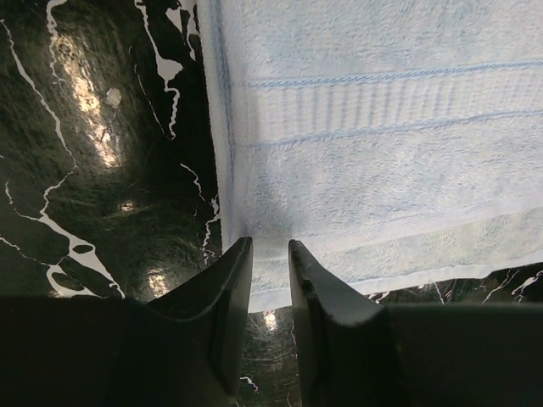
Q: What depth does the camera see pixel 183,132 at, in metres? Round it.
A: Its depth is about 0.12 metres.
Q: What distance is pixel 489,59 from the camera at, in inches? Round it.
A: Maybe 5 inches.
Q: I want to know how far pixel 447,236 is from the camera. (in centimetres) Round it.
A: I'd say 19 centimetres.
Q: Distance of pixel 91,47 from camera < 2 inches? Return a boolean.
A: false
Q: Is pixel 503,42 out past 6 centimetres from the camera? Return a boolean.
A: true
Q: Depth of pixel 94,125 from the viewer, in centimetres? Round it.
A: I'd estimate 11 centimetres.
